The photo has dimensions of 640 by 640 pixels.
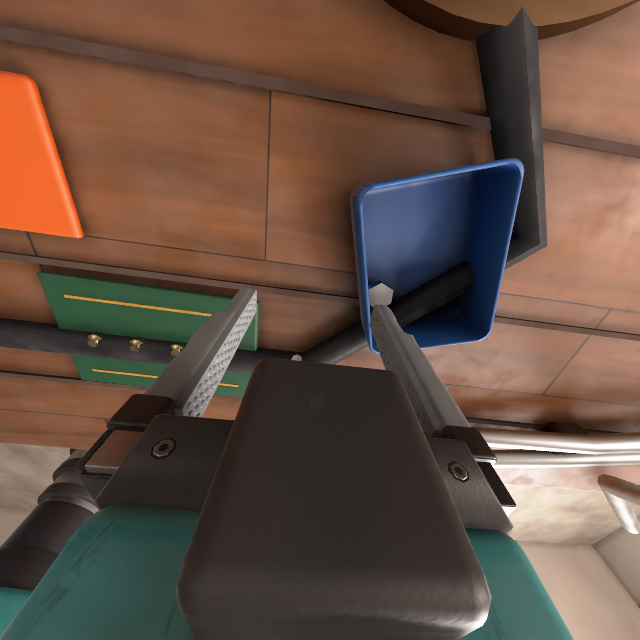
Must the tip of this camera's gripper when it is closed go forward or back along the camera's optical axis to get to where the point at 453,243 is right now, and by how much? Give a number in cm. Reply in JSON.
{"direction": "forward", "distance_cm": 3.9}

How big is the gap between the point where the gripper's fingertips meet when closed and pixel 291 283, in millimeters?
69

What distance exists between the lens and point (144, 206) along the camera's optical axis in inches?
7.74

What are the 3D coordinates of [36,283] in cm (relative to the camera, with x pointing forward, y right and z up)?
(22.8, -27.0, 3.5)

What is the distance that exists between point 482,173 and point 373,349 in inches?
6.03

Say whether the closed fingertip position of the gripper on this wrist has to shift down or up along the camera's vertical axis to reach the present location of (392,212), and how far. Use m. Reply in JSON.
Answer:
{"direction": "up", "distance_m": 0.079}

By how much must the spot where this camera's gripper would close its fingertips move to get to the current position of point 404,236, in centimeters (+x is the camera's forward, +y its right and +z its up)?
(3.7, 7.6, 6.3)

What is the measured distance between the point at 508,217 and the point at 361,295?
110 mm

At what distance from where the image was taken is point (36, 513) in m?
0.407

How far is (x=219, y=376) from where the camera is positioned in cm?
10.3

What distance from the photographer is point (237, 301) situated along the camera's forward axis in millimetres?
141

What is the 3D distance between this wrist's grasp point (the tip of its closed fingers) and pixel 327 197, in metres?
0.094

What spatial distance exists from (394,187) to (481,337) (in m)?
0.141

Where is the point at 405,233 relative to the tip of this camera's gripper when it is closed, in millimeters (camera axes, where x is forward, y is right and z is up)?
(35, 76, 65)

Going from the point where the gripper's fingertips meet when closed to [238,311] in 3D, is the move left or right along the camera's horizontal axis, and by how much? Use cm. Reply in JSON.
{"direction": "left", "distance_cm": 4.1}

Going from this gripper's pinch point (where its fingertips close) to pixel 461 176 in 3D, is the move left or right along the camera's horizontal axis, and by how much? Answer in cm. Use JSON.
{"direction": "right", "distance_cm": 11.2}

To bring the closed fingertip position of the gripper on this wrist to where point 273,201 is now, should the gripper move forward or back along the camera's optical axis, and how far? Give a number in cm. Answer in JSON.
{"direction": "forward", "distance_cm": 2.7}

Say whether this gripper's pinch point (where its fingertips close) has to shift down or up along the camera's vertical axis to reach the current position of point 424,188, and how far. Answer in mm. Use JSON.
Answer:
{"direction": "up", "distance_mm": 94}

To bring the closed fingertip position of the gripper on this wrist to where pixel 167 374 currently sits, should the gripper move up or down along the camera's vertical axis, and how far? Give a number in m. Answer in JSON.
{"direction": "down", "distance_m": 0.028}

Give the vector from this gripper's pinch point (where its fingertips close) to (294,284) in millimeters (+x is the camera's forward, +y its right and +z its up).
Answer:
(60, -21, 25)
